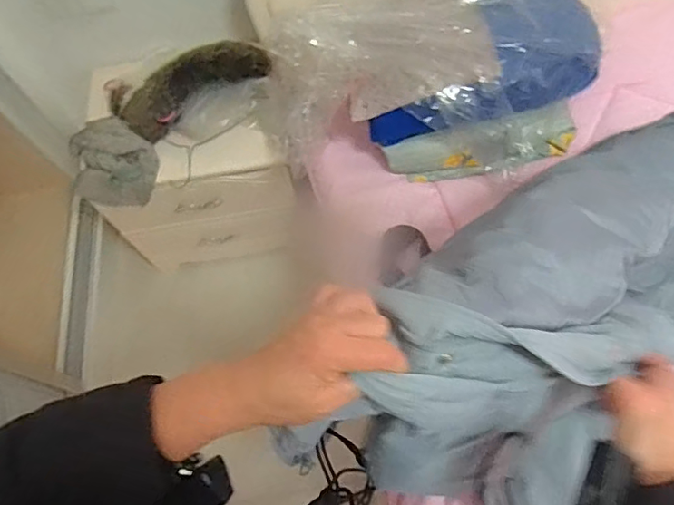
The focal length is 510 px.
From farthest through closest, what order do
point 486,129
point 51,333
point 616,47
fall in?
point 51,333, point 616,47, point 486,129

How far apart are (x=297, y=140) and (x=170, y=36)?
0.66 m

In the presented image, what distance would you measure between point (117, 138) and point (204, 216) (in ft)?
0.89

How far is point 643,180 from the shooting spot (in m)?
0.71

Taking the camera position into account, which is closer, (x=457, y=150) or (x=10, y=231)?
(x=457, y=150)

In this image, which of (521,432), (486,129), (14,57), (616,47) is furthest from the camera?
(14,57)

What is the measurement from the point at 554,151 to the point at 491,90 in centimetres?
22.3

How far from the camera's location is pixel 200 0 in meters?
1.42

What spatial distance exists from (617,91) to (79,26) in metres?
1.30

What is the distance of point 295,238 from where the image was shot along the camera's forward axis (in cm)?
161.6

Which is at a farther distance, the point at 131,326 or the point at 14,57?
the point at 131,326

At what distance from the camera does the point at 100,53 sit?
137.9 cm

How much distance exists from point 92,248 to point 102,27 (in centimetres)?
59.8

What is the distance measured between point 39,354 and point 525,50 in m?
1.49

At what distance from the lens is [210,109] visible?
44.57 inches

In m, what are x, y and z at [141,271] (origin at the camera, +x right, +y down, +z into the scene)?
(-0.576, 0.054, 1.566)

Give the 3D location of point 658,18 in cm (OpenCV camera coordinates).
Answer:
(76.4, -55.7, 116.2)

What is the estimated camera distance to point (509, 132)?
39.01 inches

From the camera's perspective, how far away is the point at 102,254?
60.18 inches

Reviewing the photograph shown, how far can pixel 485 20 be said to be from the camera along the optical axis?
91.1 centimetres

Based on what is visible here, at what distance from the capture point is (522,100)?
0.93 meters

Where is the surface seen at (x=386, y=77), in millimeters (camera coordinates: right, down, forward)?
(95, -327, 945)
